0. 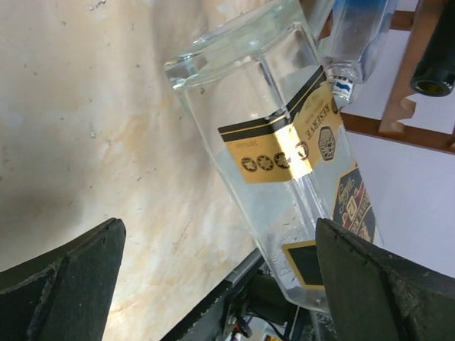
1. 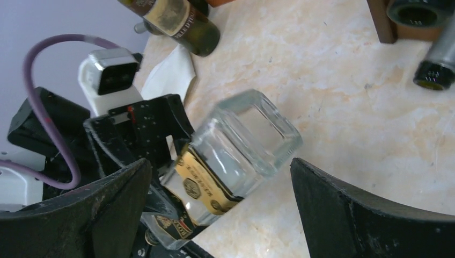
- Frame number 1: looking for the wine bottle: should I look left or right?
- right
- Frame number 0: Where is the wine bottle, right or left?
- right
